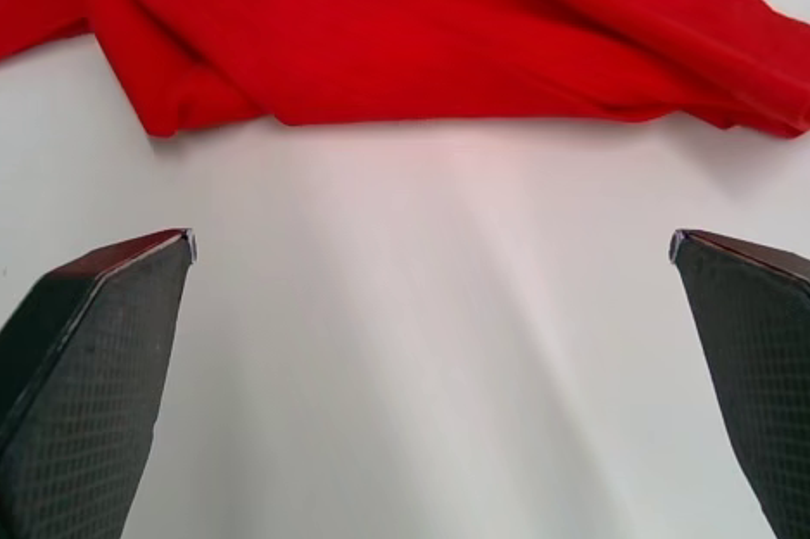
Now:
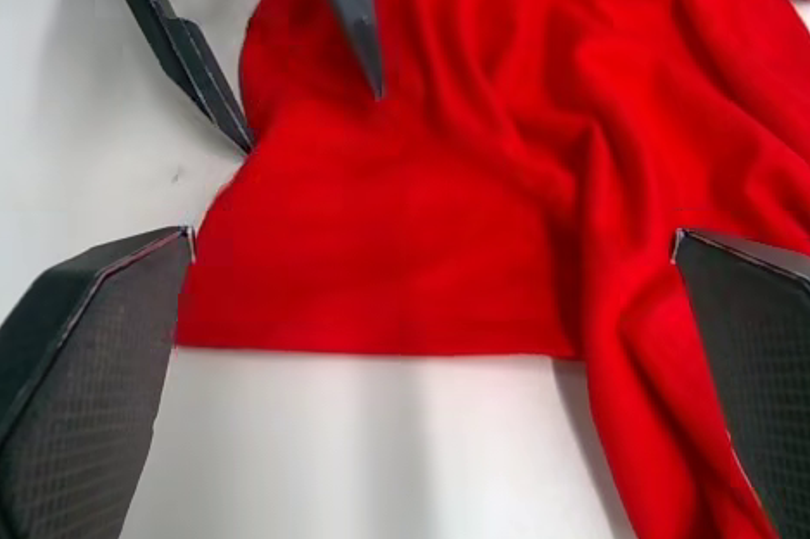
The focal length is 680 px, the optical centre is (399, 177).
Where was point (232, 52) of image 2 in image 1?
out of view
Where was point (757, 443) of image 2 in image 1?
on the gripper
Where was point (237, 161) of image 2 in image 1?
out of view
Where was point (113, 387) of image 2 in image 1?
on the gripper
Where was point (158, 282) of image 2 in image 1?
on the gripper
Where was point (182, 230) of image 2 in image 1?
on the gripper
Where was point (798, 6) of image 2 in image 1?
out of view
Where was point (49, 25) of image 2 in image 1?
out of view
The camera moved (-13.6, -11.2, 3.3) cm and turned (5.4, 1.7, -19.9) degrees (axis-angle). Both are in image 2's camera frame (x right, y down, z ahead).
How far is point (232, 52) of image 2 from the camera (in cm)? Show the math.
Match in image 1: out of view, so can't triangulate
Depth ≈ 25.5 cm
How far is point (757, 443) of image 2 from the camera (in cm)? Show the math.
Match in image 1: it moves with the camera, so can't triangulate
Depth ≈ 7.9 cm
